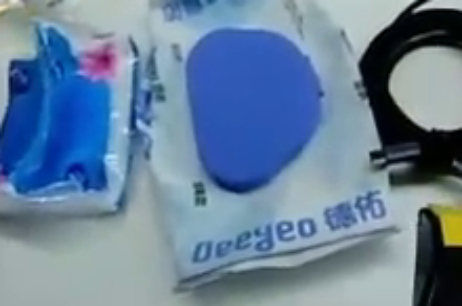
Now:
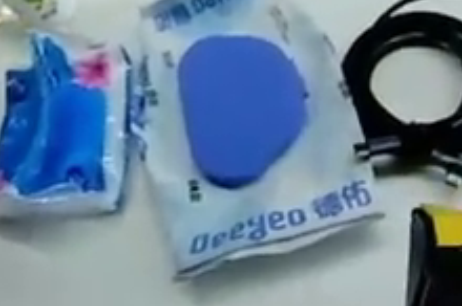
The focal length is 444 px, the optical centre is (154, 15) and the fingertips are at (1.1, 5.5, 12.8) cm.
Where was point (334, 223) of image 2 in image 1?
[347, 236]
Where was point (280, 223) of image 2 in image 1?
[289, 234]
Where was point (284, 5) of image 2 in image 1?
out of view
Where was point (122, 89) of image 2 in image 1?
[128, 82]
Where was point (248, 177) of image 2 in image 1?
[258, 180]
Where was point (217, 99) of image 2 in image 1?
[227, 96]
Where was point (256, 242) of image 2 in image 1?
[263, 253]
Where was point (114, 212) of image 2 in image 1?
[115, 213]
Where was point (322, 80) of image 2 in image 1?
[338, 79]
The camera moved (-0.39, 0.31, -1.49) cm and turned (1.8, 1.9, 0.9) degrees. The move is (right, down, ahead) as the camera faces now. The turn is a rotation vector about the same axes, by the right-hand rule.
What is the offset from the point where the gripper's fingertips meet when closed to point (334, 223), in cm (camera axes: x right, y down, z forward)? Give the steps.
In image 1: (347, 236)
Lens distortion: too large to triangulate
Depth ≈ 17.3 cm
Right of the camera ≈ 8.1 cm
Down from the camera ≈ 9.4 cm
Offset = (right, down, depth) - fingertips = (8.1, 9.4, 17.3) - (1.1, 5.5, 12.8) = (7.0, 3.9, 4.5) cm
Would closing now pinch that exact spot? no
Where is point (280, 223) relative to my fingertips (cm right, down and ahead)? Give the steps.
In image 1: (289, 234)
Lens distortion: too large to triangulate
Depth ≈ 18.4 cm
Right of the camera ≈ 5.8 cm
Down from the camera ≈ 9.6 cm
Offset = (right, down, depth) - fingertips = (5.8, 9.6, 18.4) - (1.1, 5.5, 12.8) = (4.7, 4.1, 5.6) cm
Would closing now pinch that exact spot? no
